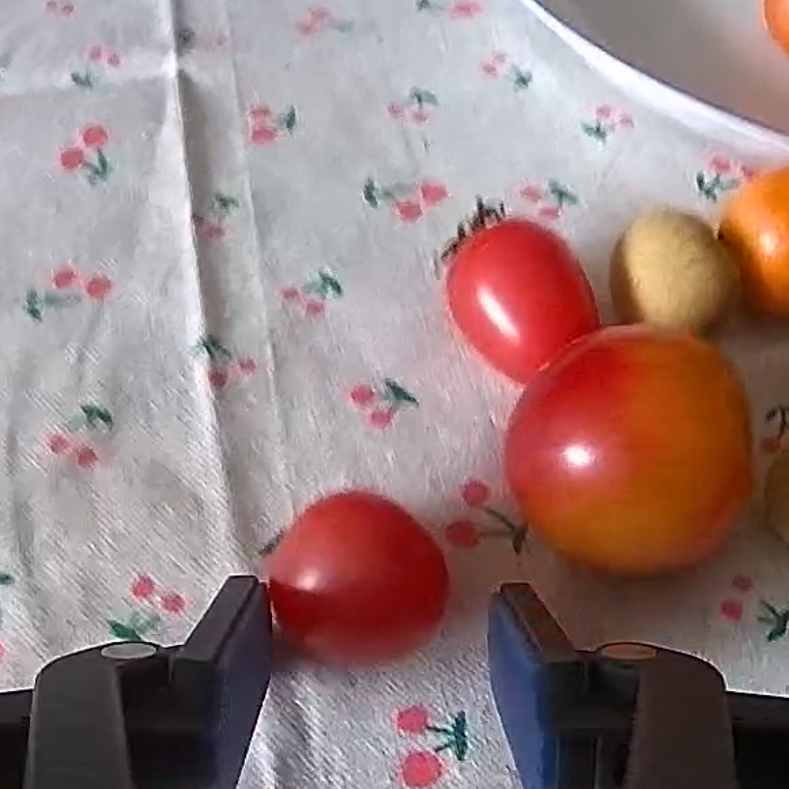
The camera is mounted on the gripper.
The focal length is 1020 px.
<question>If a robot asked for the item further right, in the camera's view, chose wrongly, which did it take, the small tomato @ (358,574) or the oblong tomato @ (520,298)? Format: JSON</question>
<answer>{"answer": "the small tomato"}</answer>
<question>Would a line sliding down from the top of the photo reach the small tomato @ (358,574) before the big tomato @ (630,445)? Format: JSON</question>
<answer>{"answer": "no"}</answer>
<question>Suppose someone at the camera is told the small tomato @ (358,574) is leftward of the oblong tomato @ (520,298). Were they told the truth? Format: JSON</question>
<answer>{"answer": "yes"}</answer>
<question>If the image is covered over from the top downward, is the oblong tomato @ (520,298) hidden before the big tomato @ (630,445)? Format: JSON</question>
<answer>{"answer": "yes"}</answer>
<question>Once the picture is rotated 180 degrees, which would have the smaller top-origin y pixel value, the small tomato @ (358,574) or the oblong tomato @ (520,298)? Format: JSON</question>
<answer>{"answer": "the small tomato"}</answer>
